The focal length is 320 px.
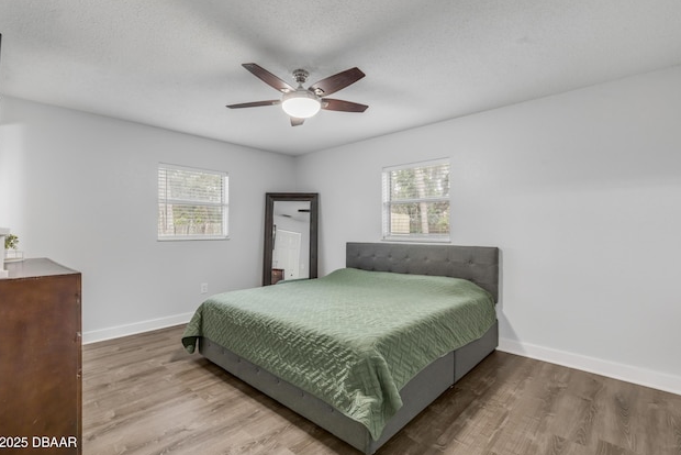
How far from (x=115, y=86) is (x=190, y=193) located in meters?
1.66

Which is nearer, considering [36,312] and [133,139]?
[36,312]

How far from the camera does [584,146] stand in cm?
283

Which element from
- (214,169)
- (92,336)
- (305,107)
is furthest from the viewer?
(214,169)

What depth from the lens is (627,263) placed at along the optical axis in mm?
2621

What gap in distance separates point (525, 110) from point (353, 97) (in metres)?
1.69

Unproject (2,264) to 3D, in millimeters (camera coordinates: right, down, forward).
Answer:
(-1544, 168, 1461)

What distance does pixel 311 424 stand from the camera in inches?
79.2

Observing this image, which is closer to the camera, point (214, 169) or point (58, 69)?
point (58, 69)

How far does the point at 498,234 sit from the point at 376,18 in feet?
7.88

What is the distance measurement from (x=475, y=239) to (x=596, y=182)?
115 cm

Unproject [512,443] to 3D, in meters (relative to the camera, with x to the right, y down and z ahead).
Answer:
(0.98, 1.23, 1.83)

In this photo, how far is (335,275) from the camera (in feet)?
13.6

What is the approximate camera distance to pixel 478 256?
132 inches

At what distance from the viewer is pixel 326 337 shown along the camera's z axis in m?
1.93

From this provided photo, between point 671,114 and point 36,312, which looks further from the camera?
point 671,114

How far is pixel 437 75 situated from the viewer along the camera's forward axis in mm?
2585

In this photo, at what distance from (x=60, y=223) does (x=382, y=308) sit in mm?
3302

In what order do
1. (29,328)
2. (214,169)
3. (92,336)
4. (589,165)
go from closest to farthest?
1. (29,328)
2. (589,165)
3. (92,336)
4. (214,169)

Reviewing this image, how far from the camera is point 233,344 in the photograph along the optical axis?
8.27ft

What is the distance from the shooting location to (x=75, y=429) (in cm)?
134

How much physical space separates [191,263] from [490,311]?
360cm

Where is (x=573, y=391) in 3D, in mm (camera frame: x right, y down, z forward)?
(1763, 1240, 2421)
